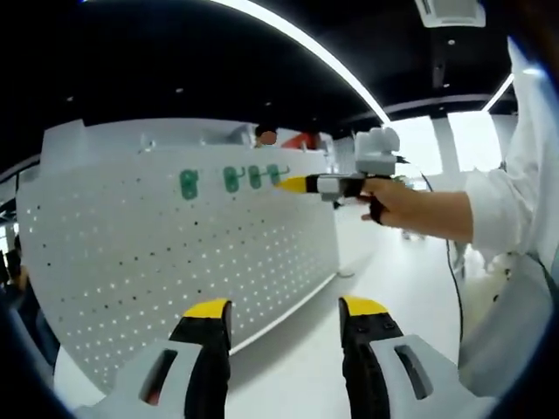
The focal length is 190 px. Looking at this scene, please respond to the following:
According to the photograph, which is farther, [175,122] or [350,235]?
[175,122]

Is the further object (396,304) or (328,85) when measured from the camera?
(328,85)

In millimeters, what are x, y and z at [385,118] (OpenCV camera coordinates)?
(2807, -2581, 3972)

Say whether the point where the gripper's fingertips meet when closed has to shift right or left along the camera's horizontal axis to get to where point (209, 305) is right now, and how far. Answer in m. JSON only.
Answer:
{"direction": "left", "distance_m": 0.038}

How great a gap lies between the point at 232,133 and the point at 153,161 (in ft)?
10.320

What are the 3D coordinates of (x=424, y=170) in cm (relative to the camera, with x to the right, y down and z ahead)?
(370.9, -112.2, 370.8)

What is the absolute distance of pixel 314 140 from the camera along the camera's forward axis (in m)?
4.615

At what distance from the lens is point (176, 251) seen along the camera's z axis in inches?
9.21

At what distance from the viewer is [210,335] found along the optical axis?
0.065 m

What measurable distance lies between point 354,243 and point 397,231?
0.250 meters

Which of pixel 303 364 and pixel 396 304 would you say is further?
pixel 396 304

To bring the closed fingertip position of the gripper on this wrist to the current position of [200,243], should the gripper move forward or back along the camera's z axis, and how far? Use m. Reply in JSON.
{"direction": "forward", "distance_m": 0.137}

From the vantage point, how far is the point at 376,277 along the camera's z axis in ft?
1.515

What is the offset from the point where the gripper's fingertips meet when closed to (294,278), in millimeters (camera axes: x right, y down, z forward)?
(32, 97, 285)

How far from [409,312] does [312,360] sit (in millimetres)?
220

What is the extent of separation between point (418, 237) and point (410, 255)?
191 millimetres

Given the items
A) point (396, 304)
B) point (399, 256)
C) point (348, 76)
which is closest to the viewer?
point (396, 304)

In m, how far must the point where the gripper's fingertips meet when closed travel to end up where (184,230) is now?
0.186

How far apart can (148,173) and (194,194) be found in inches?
3.10

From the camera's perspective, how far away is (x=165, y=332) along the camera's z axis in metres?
0.200

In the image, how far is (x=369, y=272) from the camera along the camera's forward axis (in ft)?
1.632

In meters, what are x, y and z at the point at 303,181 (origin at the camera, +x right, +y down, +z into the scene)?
(0.034, -0.051, 0.285)

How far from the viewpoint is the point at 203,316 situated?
0.079 meters

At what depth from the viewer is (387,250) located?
622 mm

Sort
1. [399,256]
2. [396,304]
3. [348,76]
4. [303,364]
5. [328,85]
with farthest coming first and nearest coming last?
[328,85] > [348,76] > [399,256] > [396,304] > [303,364]

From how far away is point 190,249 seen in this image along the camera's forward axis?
0.820 ft

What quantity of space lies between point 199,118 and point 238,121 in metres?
0.818
